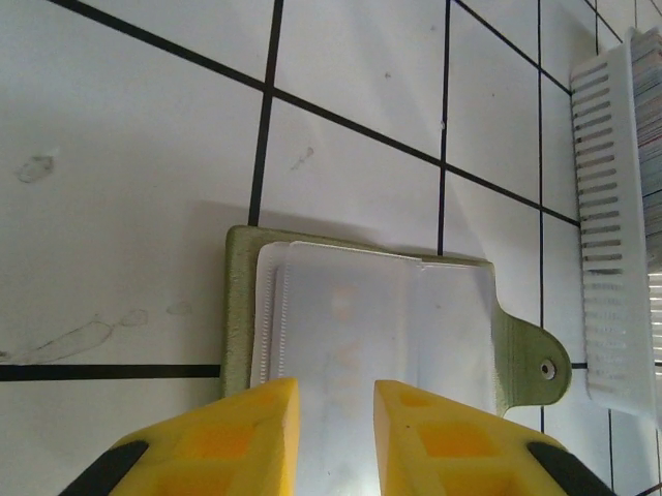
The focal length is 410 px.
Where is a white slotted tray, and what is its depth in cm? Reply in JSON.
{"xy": [624, 381], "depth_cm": 24.9}
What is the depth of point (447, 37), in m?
0.218
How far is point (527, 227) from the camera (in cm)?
25.0
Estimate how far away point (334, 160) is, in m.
0.165
